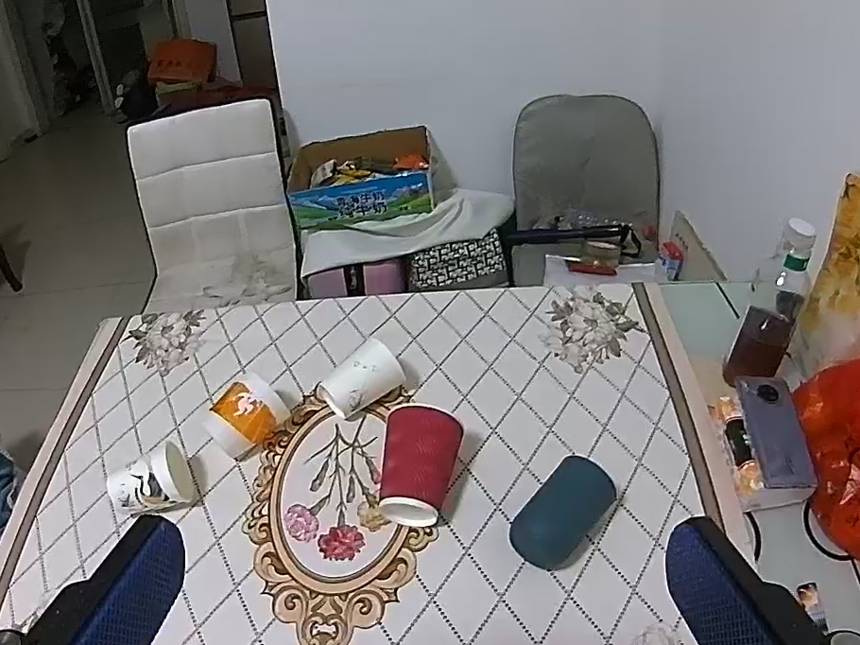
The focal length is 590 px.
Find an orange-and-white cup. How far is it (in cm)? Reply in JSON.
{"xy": [245, 418], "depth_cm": 64.1}
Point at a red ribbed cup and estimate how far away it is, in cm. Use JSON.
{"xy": [417, 465], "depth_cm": 58.1}
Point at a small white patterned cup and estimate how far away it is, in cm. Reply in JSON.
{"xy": [152, 478], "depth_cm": 58.3}
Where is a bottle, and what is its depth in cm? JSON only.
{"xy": [783, 270], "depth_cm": 59.3}
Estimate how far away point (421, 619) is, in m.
0.523
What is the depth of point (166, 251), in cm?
145.0
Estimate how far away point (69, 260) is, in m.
2.412
